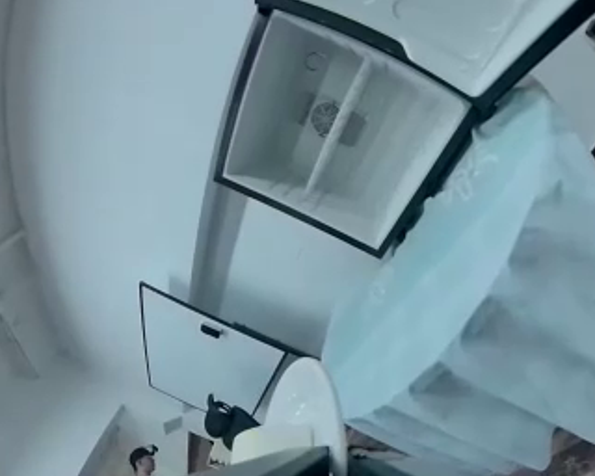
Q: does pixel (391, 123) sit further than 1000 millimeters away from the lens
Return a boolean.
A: false
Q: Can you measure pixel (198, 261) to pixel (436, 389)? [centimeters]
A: 142.0
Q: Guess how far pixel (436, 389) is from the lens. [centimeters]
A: 30.8
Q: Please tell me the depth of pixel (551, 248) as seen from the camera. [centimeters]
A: 25.1
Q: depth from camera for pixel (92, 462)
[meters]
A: 1.864
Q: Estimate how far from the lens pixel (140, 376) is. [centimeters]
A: 227.4
